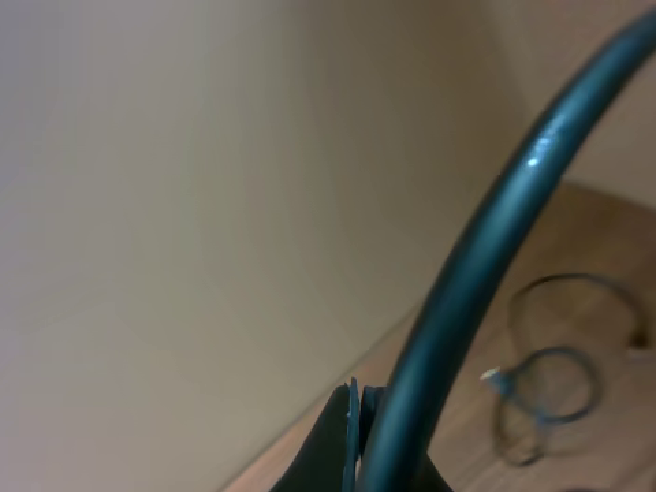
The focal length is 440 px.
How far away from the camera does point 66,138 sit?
1.446 feet

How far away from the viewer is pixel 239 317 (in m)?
0.578

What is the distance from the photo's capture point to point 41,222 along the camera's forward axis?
0.460 m

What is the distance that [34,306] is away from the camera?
488 mm

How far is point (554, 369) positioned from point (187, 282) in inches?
17.25

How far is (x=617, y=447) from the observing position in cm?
40.4

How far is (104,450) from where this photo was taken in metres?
0.579

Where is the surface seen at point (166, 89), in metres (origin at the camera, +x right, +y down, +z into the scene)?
(-0.160, -0.156, 0.453)

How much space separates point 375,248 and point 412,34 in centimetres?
27.3

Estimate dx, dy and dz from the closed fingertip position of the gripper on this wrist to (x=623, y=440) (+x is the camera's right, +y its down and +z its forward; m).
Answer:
(0.279, 0.155, 0.310)

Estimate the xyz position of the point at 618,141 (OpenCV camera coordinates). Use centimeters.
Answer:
(36.3, -13.1, 52.2)

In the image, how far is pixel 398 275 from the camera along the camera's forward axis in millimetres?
647

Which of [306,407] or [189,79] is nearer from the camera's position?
[189,79]

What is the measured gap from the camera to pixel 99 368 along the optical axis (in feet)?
1.762

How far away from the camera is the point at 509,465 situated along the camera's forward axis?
1.490 feet

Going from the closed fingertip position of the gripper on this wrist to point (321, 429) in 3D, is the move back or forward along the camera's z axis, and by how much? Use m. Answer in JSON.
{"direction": "back", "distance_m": 0.022}

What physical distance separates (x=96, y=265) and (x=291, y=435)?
361 mm

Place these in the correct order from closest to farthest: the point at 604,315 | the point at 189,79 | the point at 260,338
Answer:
the point at 189,79 → the point at 604,315 → the point at 260,338

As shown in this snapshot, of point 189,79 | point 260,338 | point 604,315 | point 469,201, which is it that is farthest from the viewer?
point 469,201

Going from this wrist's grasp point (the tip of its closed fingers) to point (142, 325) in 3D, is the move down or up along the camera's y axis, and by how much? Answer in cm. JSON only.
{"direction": "down", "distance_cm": 5.9}

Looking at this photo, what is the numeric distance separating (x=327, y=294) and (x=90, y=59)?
375 mm

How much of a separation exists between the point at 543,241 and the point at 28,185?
0.626 metres

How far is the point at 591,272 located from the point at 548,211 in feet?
0.459

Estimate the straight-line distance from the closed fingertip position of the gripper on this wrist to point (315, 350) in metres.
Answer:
0.560

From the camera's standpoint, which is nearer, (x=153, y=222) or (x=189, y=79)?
(x=189, y=79)

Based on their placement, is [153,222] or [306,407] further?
[306,407]

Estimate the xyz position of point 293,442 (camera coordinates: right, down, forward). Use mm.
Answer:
(-49, 285, 649)
